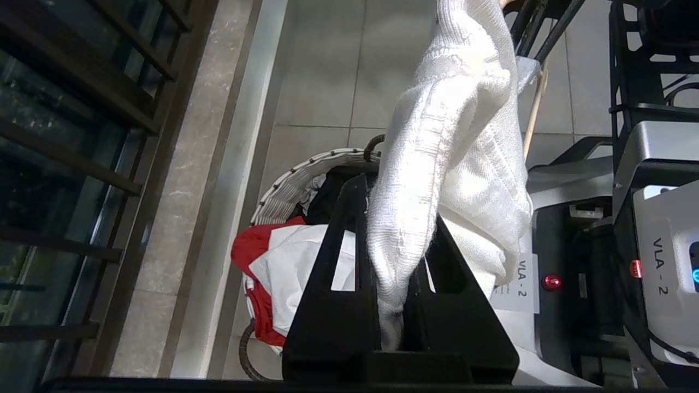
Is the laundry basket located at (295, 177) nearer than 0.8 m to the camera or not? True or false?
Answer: True.
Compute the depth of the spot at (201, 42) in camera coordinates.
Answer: Roughly 0.801 m.
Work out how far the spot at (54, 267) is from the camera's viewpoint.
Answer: Roughly 0.562 m.
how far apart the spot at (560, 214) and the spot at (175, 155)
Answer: Roughly 0.770 m.
